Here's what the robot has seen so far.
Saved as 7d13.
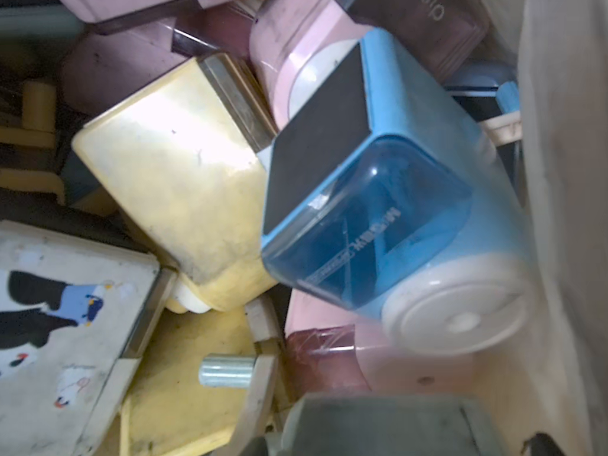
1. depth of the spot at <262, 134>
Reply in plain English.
Somewhere near 0.149 m.
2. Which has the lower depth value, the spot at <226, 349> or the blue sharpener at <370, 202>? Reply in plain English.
The blue sharpener at <370, 202>, it seems.
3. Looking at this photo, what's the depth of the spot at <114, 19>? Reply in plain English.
I'd estimate 0.153 m.
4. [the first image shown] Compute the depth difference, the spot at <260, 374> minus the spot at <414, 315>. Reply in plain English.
Around 0.049 m deeper.
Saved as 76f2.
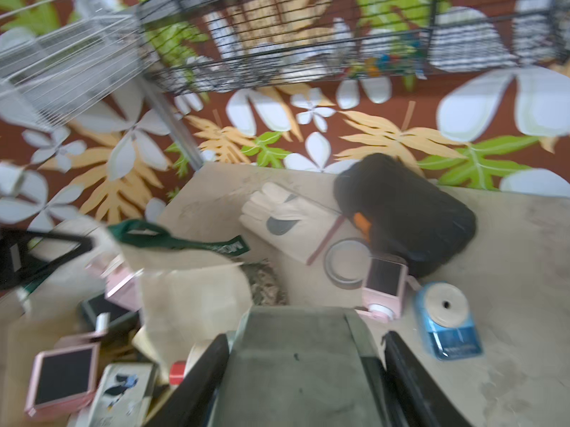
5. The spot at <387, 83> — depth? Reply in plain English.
Maybe 0.411 m.
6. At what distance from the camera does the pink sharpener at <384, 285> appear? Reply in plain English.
The camera is 0.316 m from the pink sharpener at <384, 285>.
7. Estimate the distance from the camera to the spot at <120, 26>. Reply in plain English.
0.538 m.
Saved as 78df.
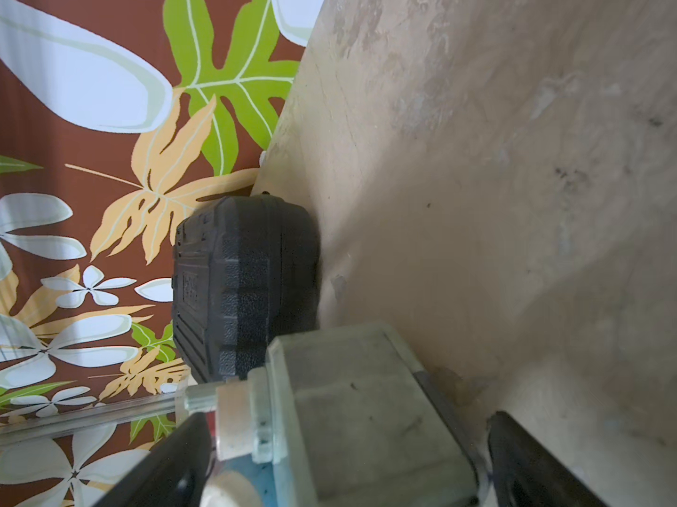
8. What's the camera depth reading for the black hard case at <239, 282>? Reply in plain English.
Estimated at 0.194 m.
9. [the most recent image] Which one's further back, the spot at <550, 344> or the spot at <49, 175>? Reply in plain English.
I'd go with the spot at <49, 175>.
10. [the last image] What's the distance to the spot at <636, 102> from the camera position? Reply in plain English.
Close to 0.089 m.
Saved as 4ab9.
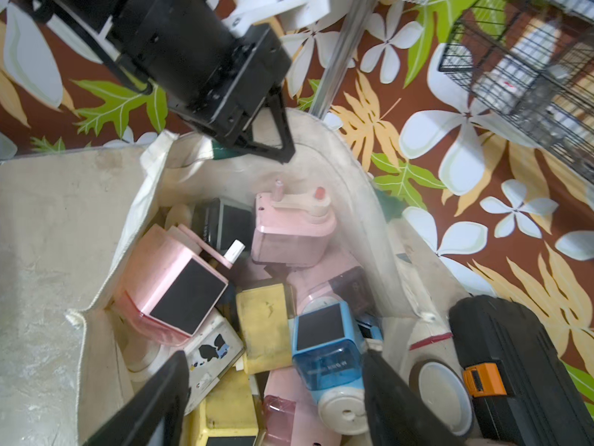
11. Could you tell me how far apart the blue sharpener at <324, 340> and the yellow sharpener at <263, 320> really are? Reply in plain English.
About 0.068 m, straight-line.
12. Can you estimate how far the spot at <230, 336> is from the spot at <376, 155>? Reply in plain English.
Just about 0.563 m.
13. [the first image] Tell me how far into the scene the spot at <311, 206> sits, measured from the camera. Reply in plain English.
0.099 m.
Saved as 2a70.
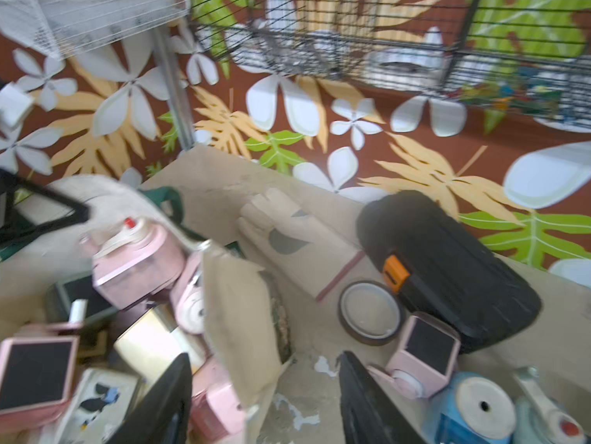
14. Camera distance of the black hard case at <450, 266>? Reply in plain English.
Estimated at 0.405 m.
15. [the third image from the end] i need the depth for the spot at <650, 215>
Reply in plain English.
The depth is 0.086 m.
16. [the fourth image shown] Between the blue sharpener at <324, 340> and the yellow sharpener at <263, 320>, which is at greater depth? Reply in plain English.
I'd go with the yellow sharpener.
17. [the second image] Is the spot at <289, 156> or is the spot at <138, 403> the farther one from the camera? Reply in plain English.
The more distant is the spot at <289, 156>.
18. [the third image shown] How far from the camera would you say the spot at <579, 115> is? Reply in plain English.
Looks like 0.100 m.
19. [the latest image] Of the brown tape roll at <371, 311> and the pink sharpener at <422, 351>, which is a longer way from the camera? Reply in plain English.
That would be the brown tape roll.
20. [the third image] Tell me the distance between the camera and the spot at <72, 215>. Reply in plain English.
I'd estimate 0.342 m.
